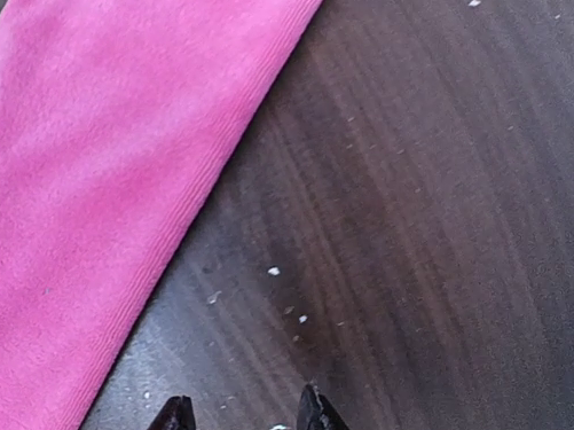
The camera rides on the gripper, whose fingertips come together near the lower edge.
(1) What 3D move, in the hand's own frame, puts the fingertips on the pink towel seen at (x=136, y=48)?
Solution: left 4.5 cm, up 8.7 cm, forward 10.1 cm
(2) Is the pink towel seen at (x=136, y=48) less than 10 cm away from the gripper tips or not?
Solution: no
